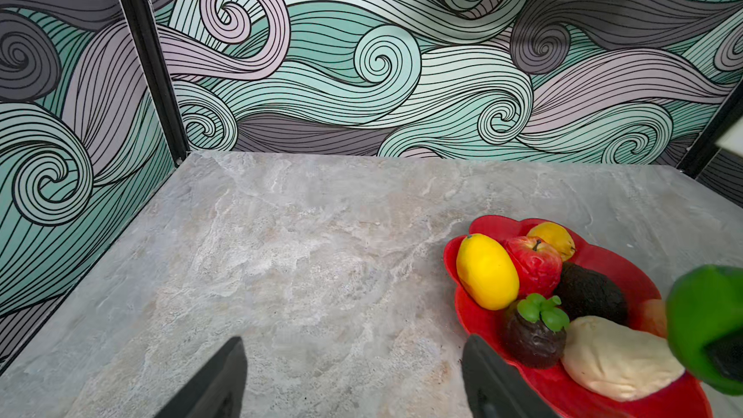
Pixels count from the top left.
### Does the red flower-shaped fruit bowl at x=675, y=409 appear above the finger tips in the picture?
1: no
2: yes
1

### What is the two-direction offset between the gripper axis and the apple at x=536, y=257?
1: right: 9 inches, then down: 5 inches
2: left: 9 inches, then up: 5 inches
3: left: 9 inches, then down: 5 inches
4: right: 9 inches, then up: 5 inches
1

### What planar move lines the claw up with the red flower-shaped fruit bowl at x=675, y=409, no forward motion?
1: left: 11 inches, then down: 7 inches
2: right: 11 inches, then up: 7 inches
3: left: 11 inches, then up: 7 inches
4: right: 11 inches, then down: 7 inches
4

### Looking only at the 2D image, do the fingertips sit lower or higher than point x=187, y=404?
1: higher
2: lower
1

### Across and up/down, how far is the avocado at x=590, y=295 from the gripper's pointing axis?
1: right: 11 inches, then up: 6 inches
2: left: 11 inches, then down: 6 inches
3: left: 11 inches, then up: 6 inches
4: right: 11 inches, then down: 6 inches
4

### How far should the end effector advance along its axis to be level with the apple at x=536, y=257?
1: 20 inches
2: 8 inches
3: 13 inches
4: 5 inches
2

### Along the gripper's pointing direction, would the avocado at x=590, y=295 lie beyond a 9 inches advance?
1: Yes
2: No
2

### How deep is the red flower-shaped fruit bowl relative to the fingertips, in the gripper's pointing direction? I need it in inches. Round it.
3 inches

